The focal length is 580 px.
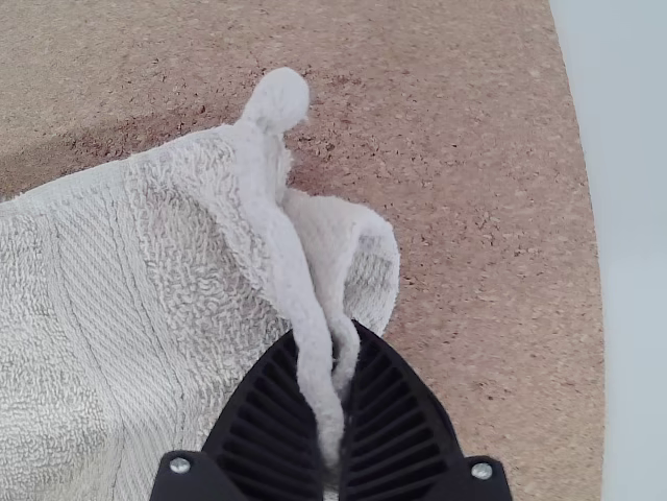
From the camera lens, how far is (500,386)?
12.7cm

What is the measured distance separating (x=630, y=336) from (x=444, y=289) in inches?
1.99

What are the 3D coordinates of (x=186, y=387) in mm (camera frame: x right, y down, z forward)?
(-36, 29, 127)

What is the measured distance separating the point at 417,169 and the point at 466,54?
0.112ft

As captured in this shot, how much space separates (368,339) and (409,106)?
57 mm

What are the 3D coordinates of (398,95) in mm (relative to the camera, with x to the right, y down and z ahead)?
(14, -41, 134)

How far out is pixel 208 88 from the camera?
0.138 m

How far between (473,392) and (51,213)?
111 millimetres

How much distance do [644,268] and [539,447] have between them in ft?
0.172

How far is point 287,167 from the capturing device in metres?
0.132

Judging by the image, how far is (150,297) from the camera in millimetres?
126

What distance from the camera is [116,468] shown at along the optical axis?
0.416 feet

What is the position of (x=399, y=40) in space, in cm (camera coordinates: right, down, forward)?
(1.5, -5.7, 13.6)

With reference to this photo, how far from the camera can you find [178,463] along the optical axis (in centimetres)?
9.0

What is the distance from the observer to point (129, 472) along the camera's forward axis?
127 mm

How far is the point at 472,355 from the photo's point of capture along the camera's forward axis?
12.8 cm

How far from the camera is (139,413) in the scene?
0.126 metres

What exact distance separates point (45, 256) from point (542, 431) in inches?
5.11
